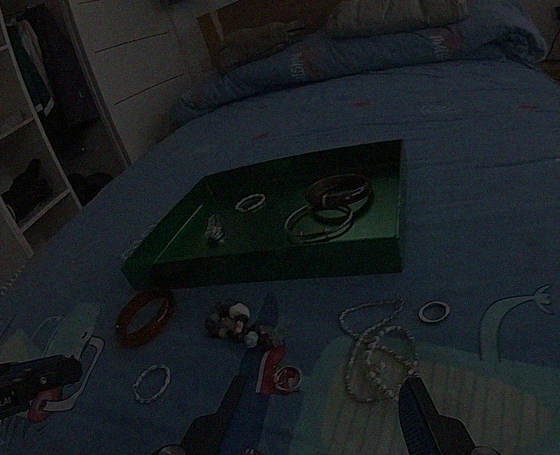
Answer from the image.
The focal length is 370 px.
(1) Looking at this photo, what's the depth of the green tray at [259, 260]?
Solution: 31.4 centimeters
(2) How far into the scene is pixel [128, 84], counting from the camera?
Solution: 166.3 centimeters
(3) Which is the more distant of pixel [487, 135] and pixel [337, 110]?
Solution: pixel [337, 110]
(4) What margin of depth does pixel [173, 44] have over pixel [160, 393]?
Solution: 172.5 centimeters
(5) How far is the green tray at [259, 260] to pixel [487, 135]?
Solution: 39.7 centimeters
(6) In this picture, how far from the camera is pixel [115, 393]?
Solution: 28.0 centimeters
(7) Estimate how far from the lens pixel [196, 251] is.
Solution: 42.1 centimeters
